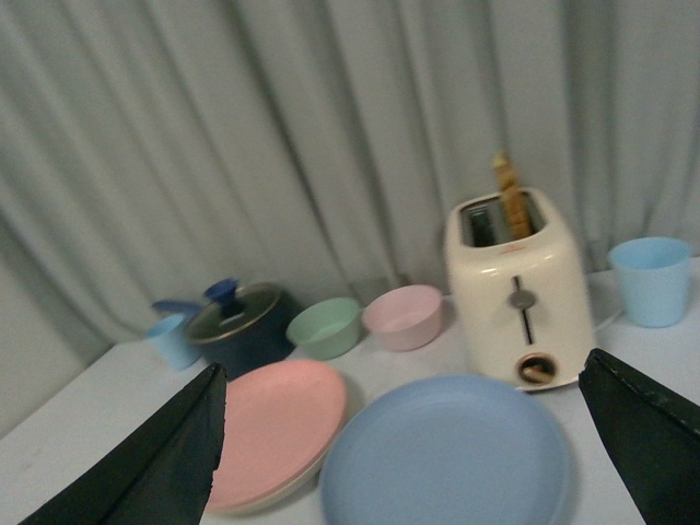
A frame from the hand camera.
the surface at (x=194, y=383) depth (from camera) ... 89 mm
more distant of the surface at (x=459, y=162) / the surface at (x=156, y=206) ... the surface at (x=156, y=206)
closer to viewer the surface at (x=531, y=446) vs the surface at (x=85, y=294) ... the surface at (x=531, y=446)
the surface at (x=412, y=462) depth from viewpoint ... 432 mm
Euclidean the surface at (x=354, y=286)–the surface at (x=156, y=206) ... 359 mm
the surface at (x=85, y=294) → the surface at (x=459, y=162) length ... 773 mm
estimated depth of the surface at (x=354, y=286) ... 729 mm
